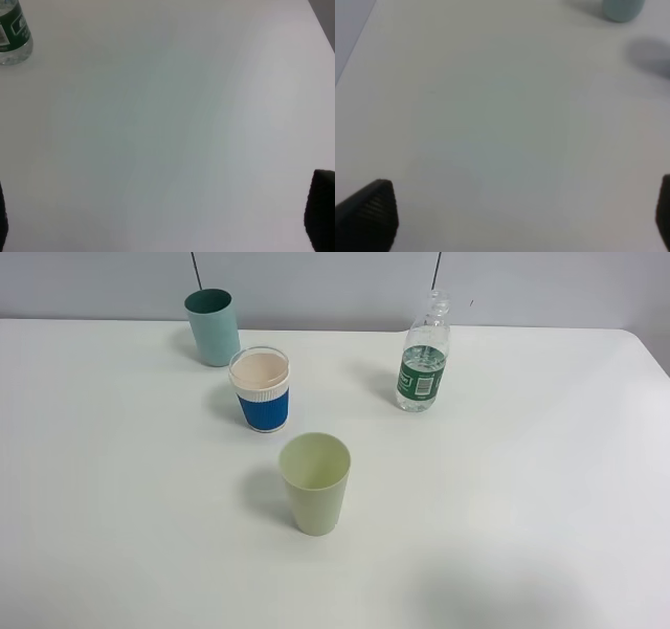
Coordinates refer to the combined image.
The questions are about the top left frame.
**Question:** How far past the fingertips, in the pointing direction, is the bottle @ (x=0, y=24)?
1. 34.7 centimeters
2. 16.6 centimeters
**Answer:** 1.

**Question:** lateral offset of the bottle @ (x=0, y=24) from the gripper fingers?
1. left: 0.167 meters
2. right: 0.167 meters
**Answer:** 1.

